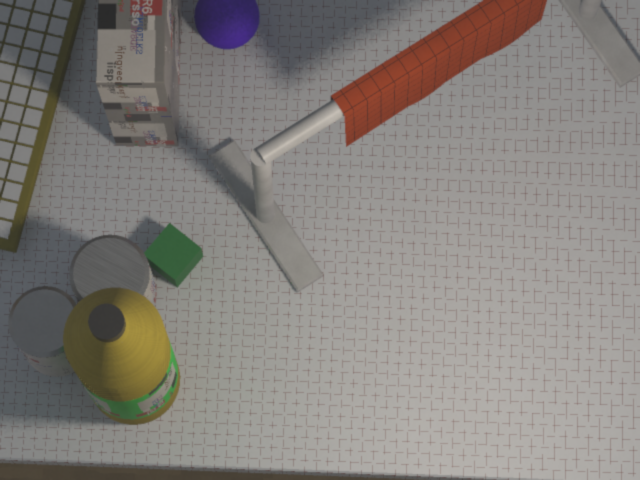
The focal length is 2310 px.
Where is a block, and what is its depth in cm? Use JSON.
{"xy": [173, 255], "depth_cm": 219.6}
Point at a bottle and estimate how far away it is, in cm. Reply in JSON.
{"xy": [122, 355], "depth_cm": 194.3}
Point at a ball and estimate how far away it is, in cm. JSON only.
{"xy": [227, 22], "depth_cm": 222.4}
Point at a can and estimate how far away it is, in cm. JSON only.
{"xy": [42, 328], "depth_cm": 209.7}
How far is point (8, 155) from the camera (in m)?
2.240
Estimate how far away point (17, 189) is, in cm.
223.3
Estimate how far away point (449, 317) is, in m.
2.225
